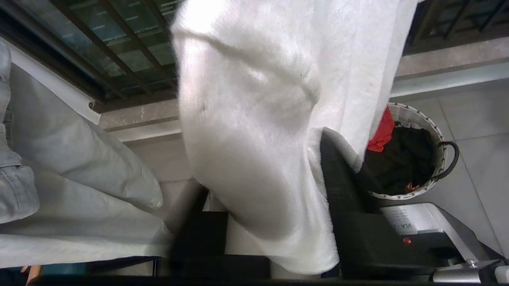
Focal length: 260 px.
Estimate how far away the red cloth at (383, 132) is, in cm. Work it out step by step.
Physical size ≈ 12.9 cm
Endpoints: (374, 151), (391, 117)
Size in the image = √((391 − 374)² + (151 − 117)²) = 38 px
Distance = focal length × physical size / size in the image = 260 × 12.9 / 38 = 88.3 cm
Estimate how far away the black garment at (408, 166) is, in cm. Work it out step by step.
Physical size ≈ 18.4 cm
Endpoints: (389, 141), (422, 184)
Size in the image = √((422 − 389)² + (184 − 141)²) = 54 px
Distance = focal length × physical size / size in the image = 260 × 18.4 / 54 = 88.6 cm
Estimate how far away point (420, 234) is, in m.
0.855
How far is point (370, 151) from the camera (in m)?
0.868
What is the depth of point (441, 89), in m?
1.236
